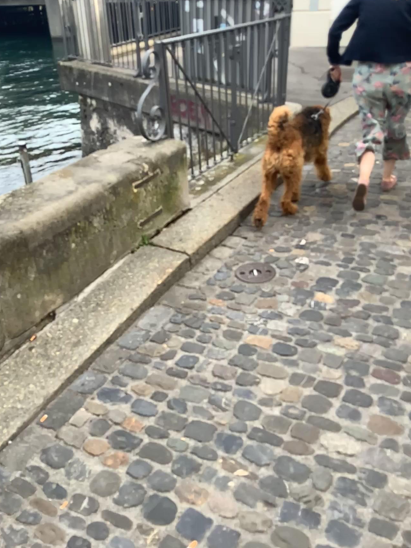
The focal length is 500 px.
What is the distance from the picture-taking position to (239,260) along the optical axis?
2.99 metres

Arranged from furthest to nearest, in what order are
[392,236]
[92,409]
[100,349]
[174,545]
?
[392,236], [100,349], [92,409], [174,545]

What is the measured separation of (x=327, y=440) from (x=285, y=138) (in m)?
1.93

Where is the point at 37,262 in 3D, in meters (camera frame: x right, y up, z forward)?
(-0.77, 0.05, 2.28)

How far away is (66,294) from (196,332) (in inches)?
27.5

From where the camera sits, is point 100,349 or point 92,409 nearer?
point 92,409

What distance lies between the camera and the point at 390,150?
3.46m

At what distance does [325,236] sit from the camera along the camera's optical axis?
124 inches

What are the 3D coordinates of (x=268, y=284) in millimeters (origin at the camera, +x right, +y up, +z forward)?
(337, -56, 2718)

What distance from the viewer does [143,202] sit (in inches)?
118

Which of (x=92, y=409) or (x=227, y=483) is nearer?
(x=227, y=483)

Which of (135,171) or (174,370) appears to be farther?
(135,171)

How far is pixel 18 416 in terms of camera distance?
1.97 m

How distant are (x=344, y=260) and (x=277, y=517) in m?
1.65

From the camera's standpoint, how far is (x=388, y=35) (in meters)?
2.94

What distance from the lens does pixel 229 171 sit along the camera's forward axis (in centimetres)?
404

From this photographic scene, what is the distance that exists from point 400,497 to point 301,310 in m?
1.04

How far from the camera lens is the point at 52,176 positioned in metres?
2.68

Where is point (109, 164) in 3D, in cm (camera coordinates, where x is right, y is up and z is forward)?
(-55, 63, 287)

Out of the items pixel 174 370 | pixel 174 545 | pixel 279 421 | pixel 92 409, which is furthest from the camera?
pixel 174 370

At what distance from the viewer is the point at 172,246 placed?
3031 millimetres

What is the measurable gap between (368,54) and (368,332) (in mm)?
1751

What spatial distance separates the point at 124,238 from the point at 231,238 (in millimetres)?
727
